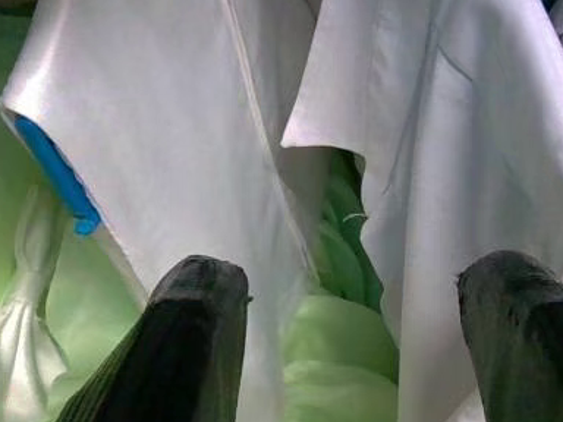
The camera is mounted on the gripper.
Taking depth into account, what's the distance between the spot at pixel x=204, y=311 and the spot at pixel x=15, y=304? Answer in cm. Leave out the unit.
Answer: 29.8
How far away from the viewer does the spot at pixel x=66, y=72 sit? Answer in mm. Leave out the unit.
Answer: 199
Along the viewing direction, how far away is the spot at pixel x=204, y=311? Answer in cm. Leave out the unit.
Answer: 7.7
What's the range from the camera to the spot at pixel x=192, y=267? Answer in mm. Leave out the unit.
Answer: 94
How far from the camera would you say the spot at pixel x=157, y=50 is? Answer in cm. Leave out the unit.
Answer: 25.7
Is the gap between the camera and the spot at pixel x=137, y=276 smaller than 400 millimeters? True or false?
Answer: true
